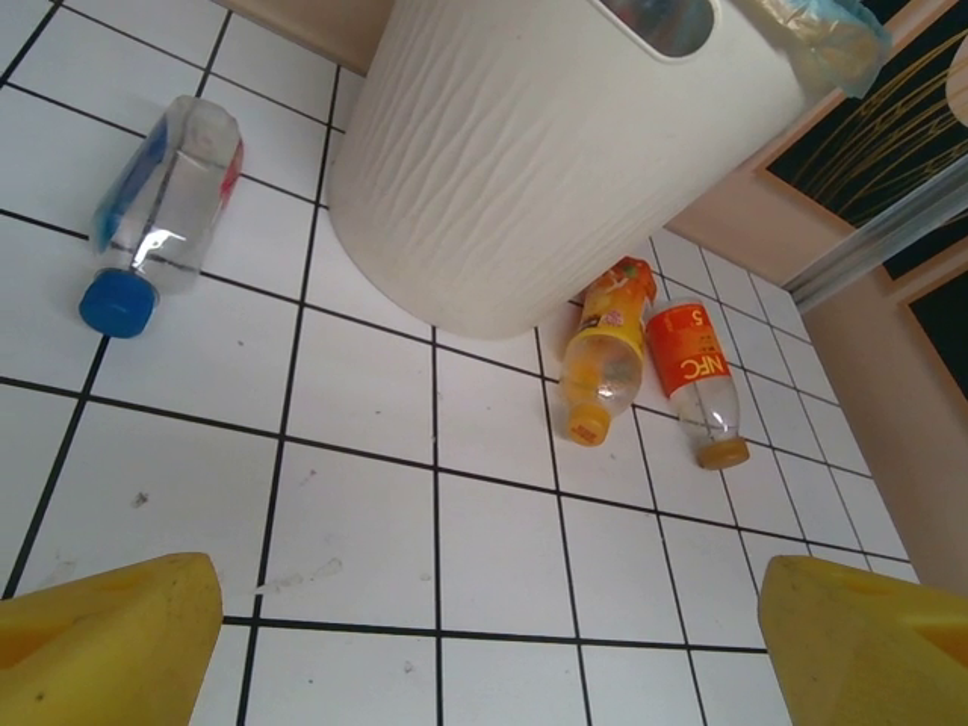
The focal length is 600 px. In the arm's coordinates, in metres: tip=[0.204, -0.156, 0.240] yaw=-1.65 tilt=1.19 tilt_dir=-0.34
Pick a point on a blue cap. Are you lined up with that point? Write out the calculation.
Blue cap: pixel (118, 304)
Spot straight below the gripper: below the image
Error right in the image ≈ -0.088 m
Error up in the image ≈ 0.172 m
Image right, in the arm's axes = (cos(yaw), sin(yaw)) = (cos(-1.65), sin(-1.65)) = (-0.079, -0.997)
Image up, in the arm's axes = (-sin(yaw), cos(yaw)) = (0.997, -0.079)
Move = error right × image right + error up × image up = -0.088 × (-0.079, -0.997) + 0.172 × (0.997, -0.079) = (0.178, 0.074) m
Goal = tip + move = (0.204, -0.156) + (0.178, 0.074) = (0.382, -0.082) m
Length of the move = √(0.178² + 0.074²) = 0.193 m
Lined up (within 0.02 m)? 0.193 ≥ 0.02, so no
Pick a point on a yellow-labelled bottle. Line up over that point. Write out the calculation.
Yellow-labelled bottle: pixel (605, 356)
Spot straight below the gripper: below the image
Error right in the image ≈ 0.230 m
Error up in the image ≈ 0.265 m
Image right, in the arm's axes = (cos(yaw), sin(yaw)) = (cos(-1.65), sin(-1.65)) = (-0.079, -0.997)
Image up, in the arm's axes = (-sin(yaw), cos(yaw)) = (0.997, -0.079)
Move = error right × image right + error up × image up = 0.230 × (-0.079, -0.997) + 0.265 × (0.997, -0.079) = (0.246, -0.250) m
Goal = tip + move = (0.204, -0.156) + (0.246, -0.250) = (0.450, -0.406) m
Length of the move = √(0.246² + (-0.250)²) = 0.351 m
Lined up before moving (within 0.02 m)? 0.351 ≥ 0.02, so no
